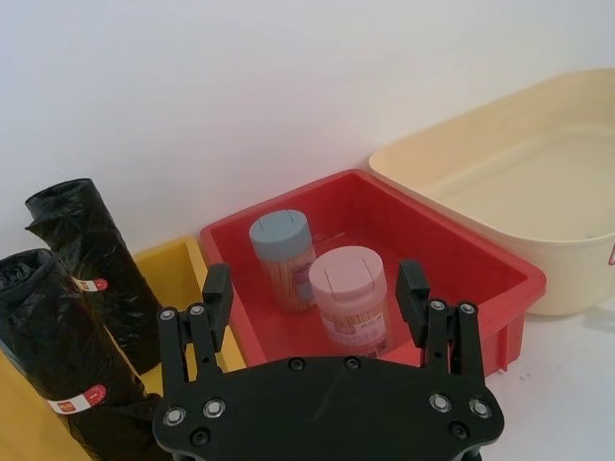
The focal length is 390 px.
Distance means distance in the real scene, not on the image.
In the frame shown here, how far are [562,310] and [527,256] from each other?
75mm

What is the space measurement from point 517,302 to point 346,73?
0.275m

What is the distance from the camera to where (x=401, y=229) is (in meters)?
0.360

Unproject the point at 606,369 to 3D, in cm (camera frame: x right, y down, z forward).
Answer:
(20.1, 9.4, 26.1)

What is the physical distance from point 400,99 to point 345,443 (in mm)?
404

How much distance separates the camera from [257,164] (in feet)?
1.271

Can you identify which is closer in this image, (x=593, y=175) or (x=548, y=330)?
(x=548, y=330)

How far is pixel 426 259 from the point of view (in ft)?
1.101

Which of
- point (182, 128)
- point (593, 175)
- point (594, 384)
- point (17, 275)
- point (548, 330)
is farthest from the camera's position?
point (593, 175)

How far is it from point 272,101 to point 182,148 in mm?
96

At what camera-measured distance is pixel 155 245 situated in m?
0.369

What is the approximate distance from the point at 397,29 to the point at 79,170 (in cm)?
33.4

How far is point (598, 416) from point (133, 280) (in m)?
0.335

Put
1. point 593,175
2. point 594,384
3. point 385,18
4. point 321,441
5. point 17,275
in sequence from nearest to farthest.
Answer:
point 321,441 → point 17,275 → point 594,384 → point 385,18 → point 593,175

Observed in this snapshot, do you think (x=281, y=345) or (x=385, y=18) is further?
(x=385, y=18)

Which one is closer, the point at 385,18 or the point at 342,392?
the point at 342,392

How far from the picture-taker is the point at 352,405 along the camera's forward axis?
0.101 m

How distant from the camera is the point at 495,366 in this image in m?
0.268

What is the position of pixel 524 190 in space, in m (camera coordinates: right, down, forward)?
(0.258, -0.048, 0.463)

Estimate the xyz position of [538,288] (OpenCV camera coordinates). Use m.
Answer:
(0.136, 0.034, 0.229)

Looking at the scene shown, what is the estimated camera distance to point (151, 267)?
357 mm

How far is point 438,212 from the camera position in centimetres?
31.7

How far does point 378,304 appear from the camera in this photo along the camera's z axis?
10.01 inches
